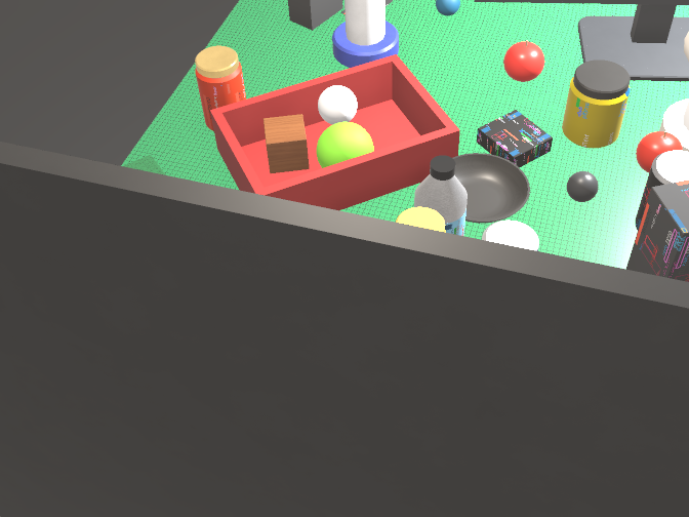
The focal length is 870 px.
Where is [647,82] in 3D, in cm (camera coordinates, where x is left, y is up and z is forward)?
(-48.2, 28.0, 138.8)

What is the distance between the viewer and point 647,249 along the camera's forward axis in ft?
3.182

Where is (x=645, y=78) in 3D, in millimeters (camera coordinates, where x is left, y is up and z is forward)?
(-478, 286, 1386)

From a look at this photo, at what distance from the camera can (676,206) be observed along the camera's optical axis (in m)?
0.912

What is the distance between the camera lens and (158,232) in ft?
1.987

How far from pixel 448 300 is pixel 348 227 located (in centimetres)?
8.0

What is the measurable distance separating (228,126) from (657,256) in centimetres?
61.1

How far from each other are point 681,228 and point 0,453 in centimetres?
80.4

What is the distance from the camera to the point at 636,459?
62.6cm

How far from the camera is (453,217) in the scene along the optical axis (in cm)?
105.7

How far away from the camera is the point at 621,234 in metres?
1.174

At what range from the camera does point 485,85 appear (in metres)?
1.398

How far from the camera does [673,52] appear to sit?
1.421 m

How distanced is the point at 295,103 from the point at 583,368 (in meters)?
0.827

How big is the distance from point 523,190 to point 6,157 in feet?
2.526

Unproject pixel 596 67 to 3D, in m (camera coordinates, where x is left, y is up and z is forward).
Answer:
(-0.360, 0.274, 1.248)

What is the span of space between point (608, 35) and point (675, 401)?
1.034m

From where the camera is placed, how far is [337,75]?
1.308 metres
